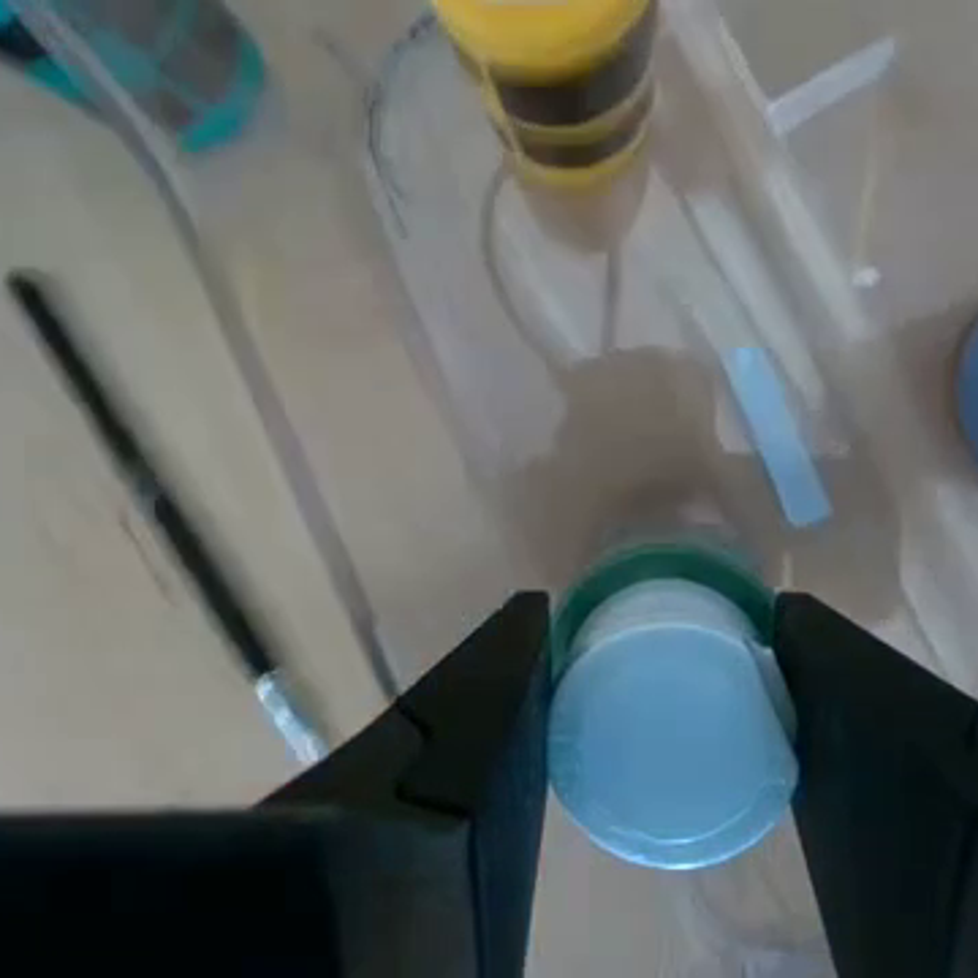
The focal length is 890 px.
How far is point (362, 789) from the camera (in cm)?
6.1
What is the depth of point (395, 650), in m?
0.200
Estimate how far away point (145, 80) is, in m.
0.160
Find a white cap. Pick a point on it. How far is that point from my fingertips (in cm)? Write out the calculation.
Where the fingertips would meet: at (671, 633), depth: about 10.9 cm
White cap: at (672, 723), depth: about 8.9 cm
Ahead = object depth - fingertip depth = 8.9 - 10.9 = -2.0 cm
Right of the fingertips: about -0.2 cm
Down from the fingertips: about 0.6 cm
Distance = sqrt(ahead^2 + right^2 + down^2) = sqrt((-2.0)^2 + (-0.2)^2 + 0.6^2) = 2.1 cm
